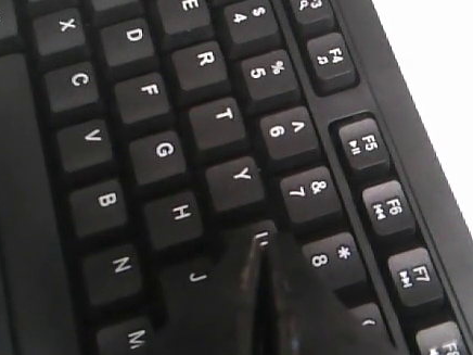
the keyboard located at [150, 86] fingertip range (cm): 7.4
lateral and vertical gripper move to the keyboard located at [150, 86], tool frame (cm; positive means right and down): (-3.2, -3.6)
